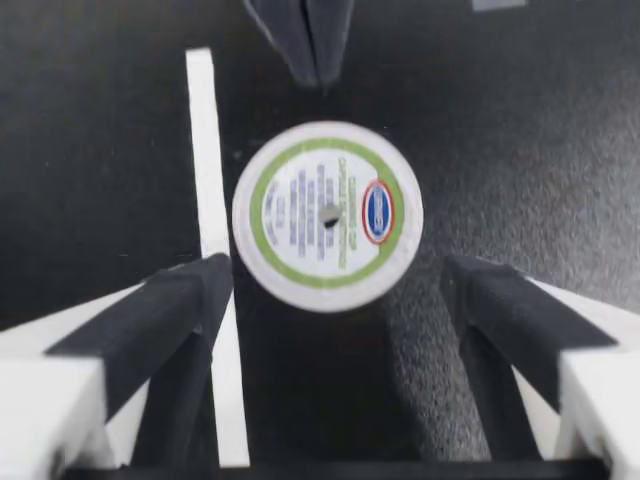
Prompt: From the camera, how far is the strip near (207, 151)?
(1) 144 millimetres
(2) 212 millimetres
(3) 67 millimetres
(4) 98 millimetres
Response: (2)

Prompt: Work out how far the spot at pixel (332, 322) is from the camera's viewpoint.
(1) 324 millimetres
(2) 527 millimetres
(3) 199 millimetres
Response: (3)

Prompt: Depth to the spot at pixel (248, 261), please.
(1) 354 millimetres
(2) 200 millimetres
(3) 113 millimetres
(4) 64 millimetres
Response: (2)

Prompt: Estimate the camera's range to the spot at pixel (428, 37).
(1) 217 millimetres
(2) 130 millimetres
(3) 47 millimetres
(4) 78 millimetres
Response: (1)

Prompt: Distance of the spot at pixel (143, 55) from the lens?
(1) 220 millimetres
(2) 481 millimetres
Response: (1)

Prompt: i need the depth for the spot at pixel (234, 238)
(1) 134 millimetres
(2) 203 millimetres
Response: (2)

